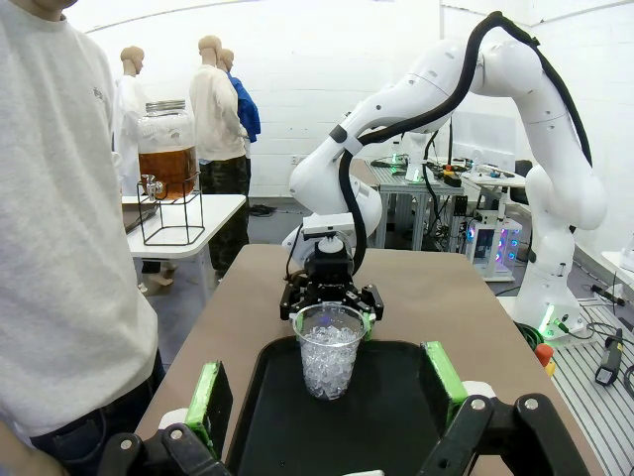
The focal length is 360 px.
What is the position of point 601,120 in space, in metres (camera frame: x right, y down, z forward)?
(2.415, -1.051, 2.237)

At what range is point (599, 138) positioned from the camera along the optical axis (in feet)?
7.540

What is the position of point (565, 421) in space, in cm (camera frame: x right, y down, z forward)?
(34.1, 24.5, 36.7)

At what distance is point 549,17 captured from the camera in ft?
8.643

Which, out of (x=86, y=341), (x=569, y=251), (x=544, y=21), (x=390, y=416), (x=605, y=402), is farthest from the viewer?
(x=544, y=21)

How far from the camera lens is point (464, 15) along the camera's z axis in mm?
3296

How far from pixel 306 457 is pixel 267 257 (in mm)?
555

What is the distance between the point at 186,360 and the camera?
505 millimetres

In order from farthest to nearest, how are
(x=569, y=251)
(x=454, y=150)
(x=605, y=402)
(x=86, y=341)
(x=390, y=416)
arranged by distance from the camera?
(x=454, y=150), (x=569, y=251), (x=605, y=402), (x=390, y=416), (x=86, y=341)

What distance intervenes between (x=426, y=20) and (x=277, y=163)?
2.385 meters

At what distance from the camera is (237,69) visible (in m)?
3.607

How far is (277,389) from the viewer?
1.512 feet

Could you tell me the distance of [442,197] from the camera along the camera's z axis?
100.48 inches

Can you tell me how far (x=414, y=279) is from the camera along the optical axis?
77.5 cm

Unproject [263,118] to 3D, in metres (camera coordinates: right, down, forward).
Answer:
(-0.613, -1.389, 3.787)

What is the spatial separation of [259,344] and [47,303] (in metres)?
0.338

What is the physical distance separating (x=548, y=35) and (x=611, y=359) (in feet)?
12.196

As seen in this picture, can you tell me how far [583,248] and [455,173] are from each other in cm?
157.2

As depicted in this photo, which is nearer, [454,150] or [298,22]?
[454,150]

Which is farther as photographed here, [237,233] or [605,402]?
[237,233]

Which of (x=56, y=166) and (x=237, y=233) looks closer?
(x=56, y=166)

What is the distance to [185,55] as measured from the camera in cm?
353.5

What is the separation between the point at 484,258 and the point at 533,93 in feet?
7.628
